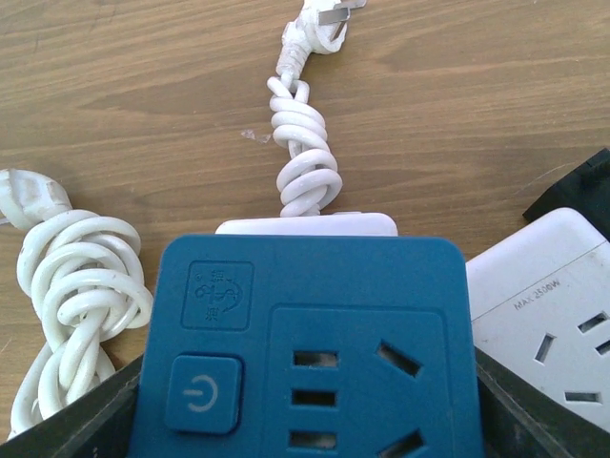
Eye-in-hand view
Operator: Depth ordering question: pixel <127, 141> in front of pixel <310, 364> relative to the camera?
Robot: no
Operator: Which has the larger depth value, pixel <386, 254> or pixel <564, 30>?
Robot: pixel <564, 30>
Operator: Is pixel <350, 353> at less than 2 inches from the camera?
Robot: no
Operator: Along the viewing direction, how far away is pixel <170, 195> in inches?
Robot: 8.2
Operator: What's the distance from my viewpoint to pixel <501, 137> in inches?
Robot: 6.9
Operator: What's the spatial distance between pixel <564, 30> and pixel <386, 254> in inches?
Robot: 7.5
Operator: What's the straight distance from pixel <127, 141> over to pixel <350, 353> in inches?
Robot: 8.4
